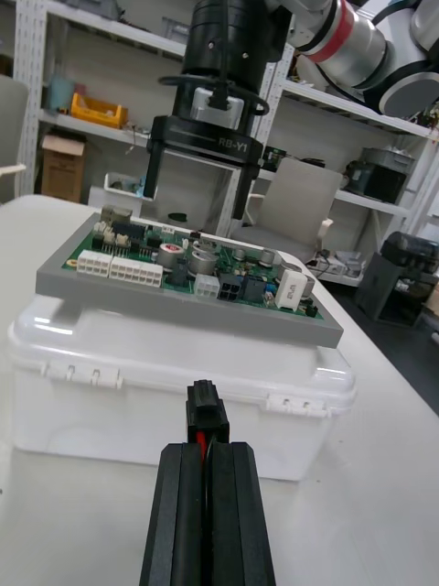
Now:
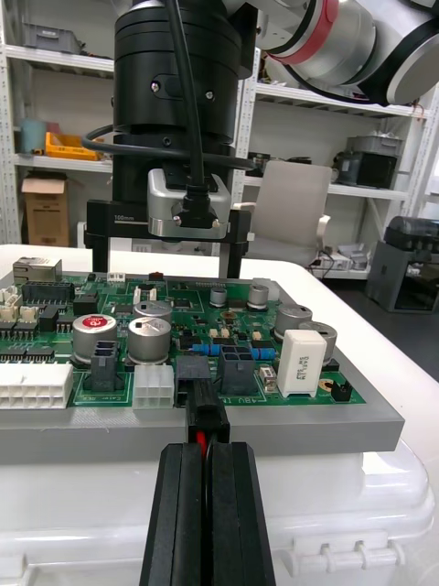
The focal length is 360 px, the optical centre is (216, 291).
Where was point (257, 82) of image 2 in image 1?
[286, 79]
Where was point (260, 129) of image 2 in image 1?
[281, 125]
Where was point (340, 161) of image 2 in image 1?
[352, 169]
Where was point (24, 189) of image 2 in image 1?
[44, 145]
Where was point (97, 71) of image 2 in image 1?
[132, 41]
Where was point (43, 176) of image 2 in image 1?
[64, 135]
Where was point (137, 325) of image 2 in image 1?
[197, 254]
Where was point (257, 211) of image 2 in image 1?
[265, 203]
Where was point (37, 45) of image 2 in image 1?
[78, 5]
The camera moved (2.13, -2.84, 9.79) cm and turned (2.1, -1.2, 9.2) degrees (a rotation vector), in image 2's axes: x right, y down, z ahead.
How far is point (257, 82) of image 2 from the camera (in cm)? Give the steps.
Match in image 1: (286, 79)
Lens distortion: small
With the camera's turn undone = (286, 79) rotated by (-2.1, 1.2, -9.2) degrees = (259, 87)
Shift in y = 87 − 82 = 5 px, too small to triangulate
Depth by eye ≈ 229.6 cm
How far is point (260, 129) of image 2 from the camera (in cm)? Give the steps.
Match in image 1: (281, 125)
Lens distortion: small
With the camera's turn undone = (281, 125) rotated by (-2.1, 1.2, -9.2) degrees = (262, 132)
Shift in y = 132 − 129 = 3 px, too small to triangulate
Depth by eye ≈ 269.6 cm
